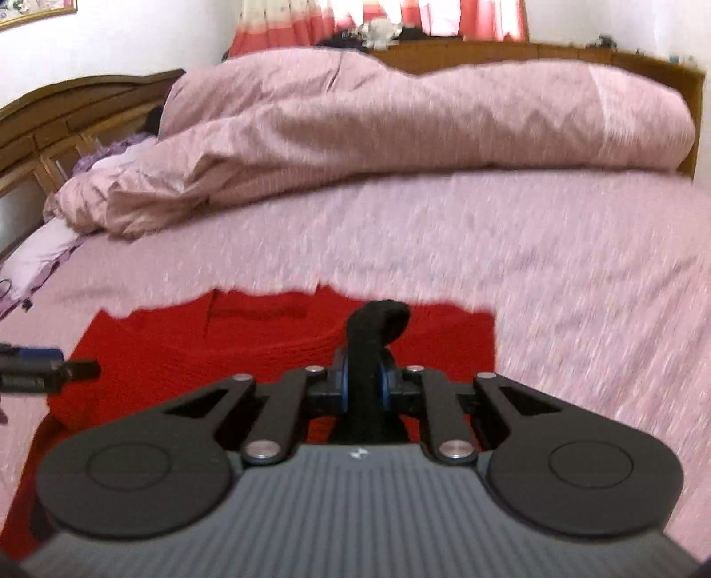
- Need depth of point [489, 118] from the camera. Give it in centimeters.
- 46.9 cm
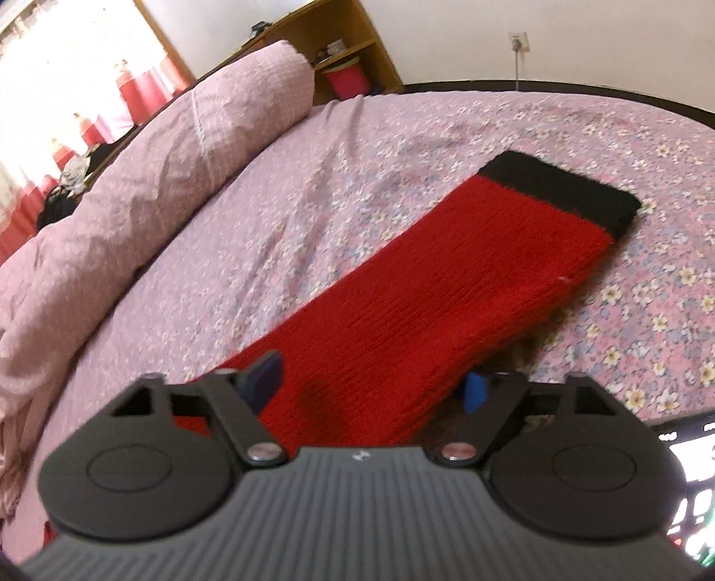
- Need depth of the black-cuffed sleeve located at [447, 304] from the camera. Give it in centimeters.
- 14.0 cm
